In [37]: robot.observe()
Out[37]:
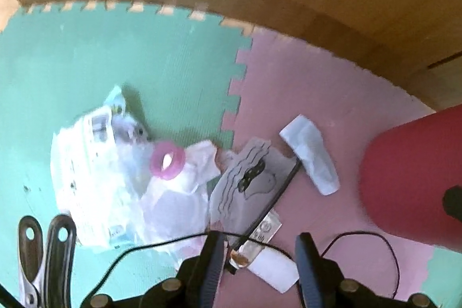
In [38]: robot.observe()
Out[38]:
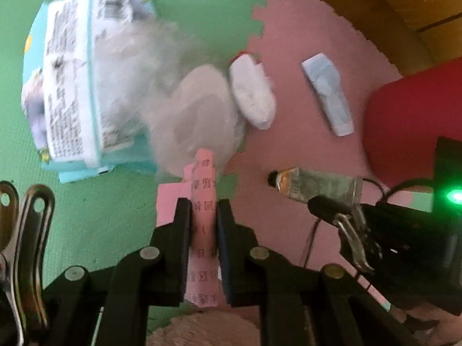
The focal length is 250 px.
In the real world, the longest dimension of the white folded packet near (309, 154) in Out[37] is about 5.0 inches.
